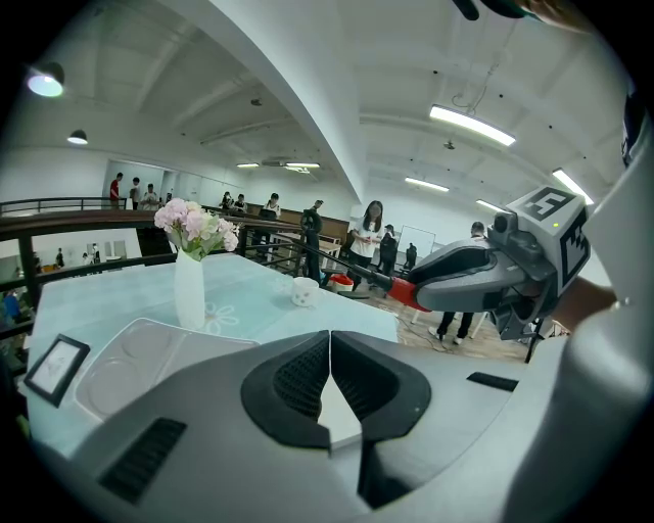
whether the point at (440,286) is farther from the viewer than the point at (432,271)
Yes or no?
no

Checking: how far is the screwdriver @ (404,292) from my camera right now?
approx. 5.8 in

Tell me the distance from the viewpoint to the point at (410,136).
approx. 106.6 in

What's farther from the viewpoint: the point at (449,193) or the point at (466,270)?
the point at (449,193)

What's the depth to the point at (431,345)?
approx. 66.0 in

What's the depth to the point at (442,238)?
approx. 186.5 in

Measure how far the point at (432,271) and the screwdriver @ (404,292) are from each other.
approx. 1.8 in

